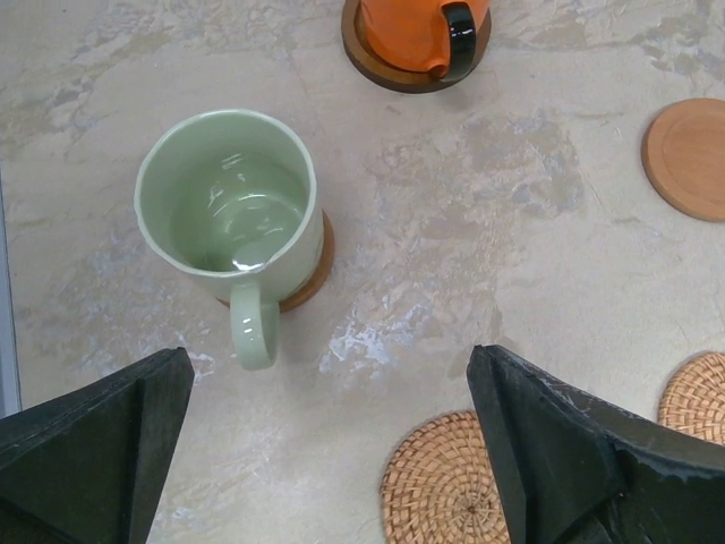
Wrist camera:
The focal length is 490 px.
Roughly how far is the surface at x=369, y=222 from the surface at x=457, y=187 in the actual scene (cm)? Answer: 6.4 cm
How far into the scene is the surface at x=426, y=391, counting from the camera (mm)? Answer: 296 mm
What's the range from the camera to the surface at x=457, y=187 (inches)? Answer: 13.0 in
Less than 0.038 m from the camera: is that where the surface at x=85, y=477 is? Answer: no
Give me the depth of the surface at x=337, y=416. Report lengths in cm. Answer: 29.2 cm
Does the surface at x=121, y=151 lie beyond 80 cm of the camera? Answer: no
